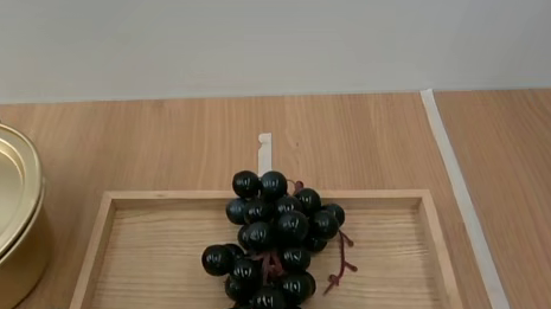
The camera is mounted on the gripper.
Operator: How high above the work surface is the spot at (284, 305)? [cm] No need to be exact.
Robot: ~4 cm
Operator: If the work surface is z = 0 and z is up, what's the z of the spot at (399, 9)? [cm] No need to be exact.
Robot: ~9 cm
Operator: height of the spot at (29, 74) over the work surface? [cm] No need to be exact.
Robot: ~4 cm
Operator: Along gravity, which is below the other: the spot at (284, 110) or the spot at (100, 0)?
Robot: The spot at (284, 110)
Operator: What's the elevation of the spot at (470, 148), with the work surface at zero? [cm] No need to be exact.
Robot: ~0 cm
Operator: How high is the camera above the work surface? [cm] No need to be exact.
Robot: ~30 cm
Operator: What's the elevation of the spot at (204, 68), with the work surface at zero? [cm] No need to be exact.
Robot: ~3 cm
